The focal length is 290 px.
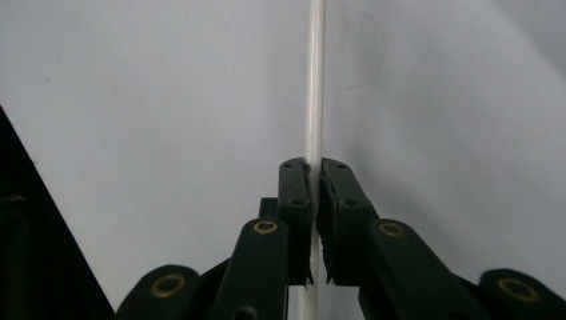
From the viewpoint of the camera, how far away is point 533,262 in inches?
4.56

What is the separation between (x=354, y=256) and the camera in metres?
0.073

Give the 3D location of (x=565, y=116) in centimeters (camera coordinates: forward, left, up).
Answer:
(11.7, -11.4, 1.8)

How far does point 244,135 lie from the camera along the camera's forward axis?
141 mm

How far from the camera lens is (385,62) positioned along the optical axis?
13.1cm

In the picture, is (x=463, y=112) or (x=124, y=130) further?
(x=124, y=130)

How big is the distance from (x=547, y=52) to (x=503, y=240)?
80 millimetres

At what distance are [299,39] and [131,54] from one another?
0.298 feet

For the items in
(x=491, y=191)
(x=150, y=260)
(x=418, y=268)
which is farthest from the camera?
(x=150, y=260)

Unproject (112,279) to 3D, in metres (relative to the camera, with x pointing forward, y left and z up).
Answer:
(0.149, 0.088, -0.062)

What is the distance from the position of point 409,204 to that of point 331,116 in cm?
5.2

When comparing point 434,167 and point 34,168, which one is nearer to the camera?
point 434,167

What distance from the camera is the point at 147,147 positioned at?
0.150 metres

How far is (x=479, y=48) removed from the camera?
12.4 cm

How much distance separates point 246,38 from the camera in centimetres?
14.4

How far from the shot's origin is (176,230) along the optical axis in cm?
14.4

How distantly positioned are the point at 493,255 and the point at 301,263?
0.311ft

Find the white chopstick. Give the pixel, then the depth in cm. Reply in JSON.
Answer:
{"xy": [315, 80], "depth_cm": 8.9}
